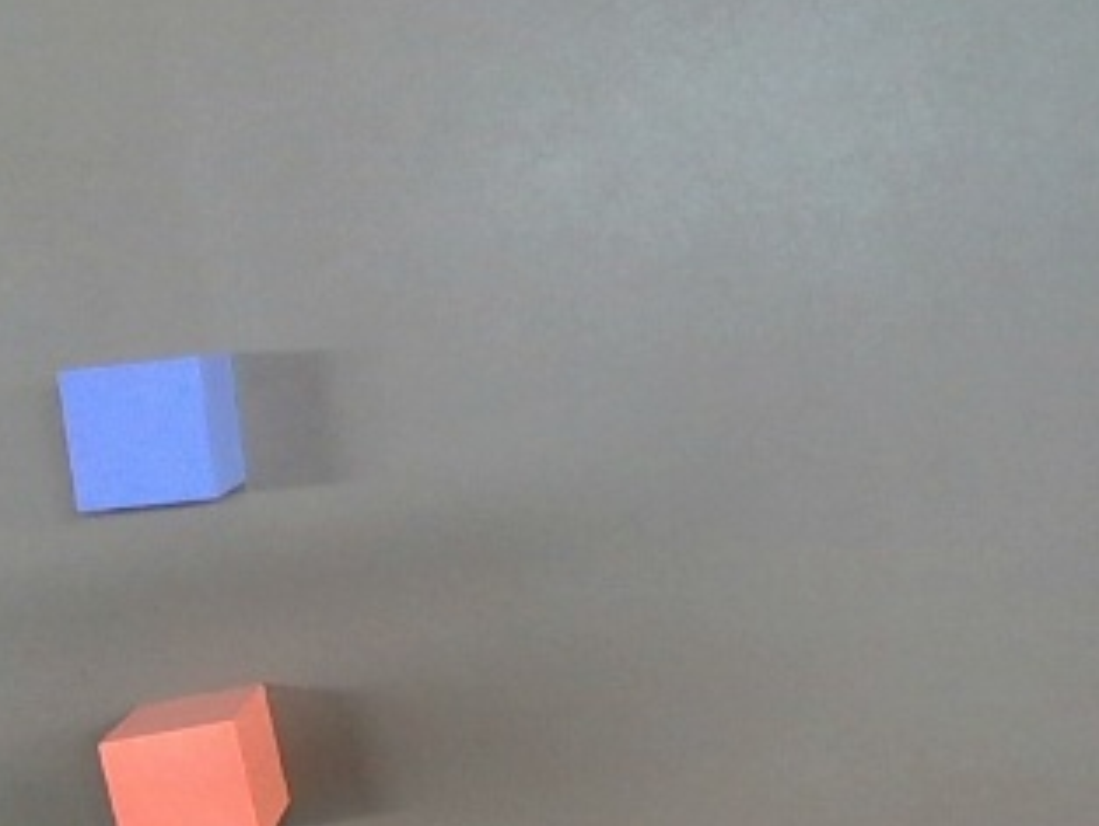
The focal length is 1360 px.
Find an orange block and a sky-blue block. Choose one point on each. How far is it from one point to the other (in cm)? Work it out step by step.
Orange block: pixel (194, 771), depth ≈ 59.2 cm
Sky-blue block: pixel (155, 439), depth ≈ 57.1 cm
Difference across the image ≈ 14.5 cm
Depth difference = 59.2 - 57.1 = 2.1 cm
Distance = sqrt(difference across the image^2 + depth difference^2) = sqrt(14.5^2 + 2.1^2) = 14.7 cm
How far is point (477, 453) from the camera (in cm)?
62.9
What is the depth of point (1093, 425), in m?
0.62
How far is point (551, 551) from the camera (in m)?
0.64
